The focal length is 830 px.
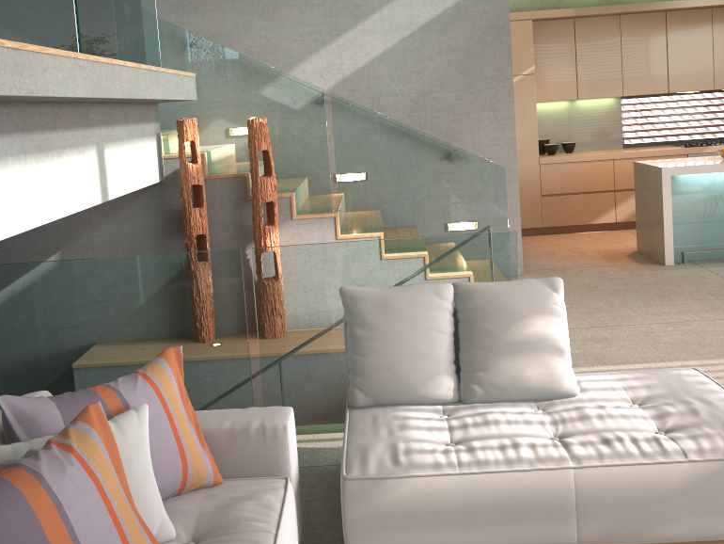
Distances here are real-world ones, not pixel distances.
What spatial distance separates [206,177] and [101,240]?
37.0 inches

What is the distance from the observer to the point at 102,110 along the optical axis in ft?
15.6

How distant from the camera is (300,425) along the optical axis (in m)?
4.35

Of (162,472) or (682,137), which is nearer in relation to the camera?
(162,472)

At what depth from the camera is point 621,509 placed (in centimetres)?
292

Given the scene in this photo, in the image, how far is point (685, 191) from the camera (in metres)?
7.70

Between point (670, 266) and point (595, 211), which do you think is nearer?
point (670, 266)

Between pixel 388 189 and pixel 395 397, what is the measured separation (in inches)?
115

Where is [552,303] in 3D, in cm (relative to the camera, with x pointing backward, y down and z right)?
(-353, 13, 80)

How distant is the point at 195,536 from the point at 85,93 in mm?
2019

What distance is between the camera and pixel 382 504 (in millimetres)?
2930

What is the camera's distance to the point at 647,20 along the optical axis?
9.41 meters

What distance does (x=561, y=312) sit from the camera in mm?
3542

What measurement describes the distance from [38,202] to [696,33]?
26.7 feet

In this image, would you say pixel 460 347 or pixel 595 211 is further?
pixel 595 211

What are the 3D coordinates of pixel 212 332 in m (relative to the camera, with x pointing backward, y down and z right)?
(-4.26, 0.30, -0.76)

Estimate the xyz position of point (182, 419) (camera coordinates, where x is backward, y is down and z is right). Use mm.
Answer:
(-2836, 488, -599)

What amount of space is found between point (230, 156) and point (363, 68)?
1.80 m

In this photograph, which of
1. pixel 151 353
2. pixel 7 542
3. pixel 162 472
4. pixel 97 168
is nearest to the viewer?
pixel 7 542

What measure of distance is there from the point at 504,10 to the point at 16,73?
5.24 meters

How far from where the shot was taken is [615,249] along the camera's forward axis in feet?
28.1

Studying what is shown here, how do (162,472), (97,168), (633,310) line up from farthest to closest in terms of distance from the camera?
(633,310), (97,168), (162,472)

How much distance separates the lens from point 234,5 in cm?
723
